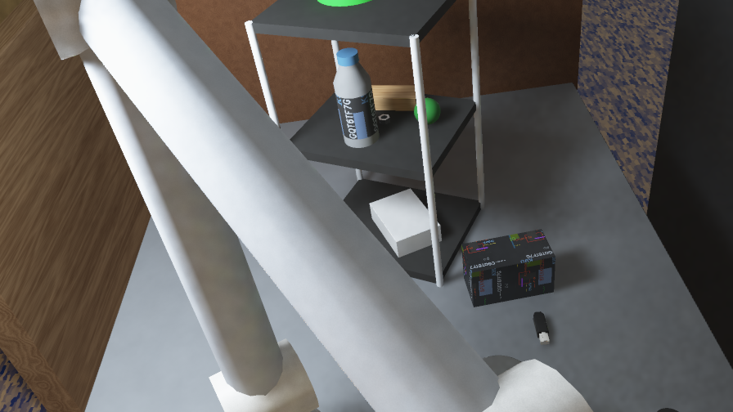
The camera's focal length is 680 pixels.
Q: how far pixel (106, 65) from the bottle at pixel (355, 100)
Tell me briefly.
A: Just about 488 millimetres.
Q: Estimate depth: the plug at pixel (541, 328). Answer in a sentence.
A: That's 956 millimetres.
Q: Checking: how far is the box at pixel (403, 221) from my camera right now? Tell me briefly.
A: 1120 millimetres.
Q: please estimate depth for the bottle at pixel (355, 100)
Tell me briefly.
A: Around 956 millimetres.
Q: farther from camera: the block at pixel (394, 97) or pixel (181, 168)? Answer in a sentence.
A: The block at pixel (394, 97) is further.
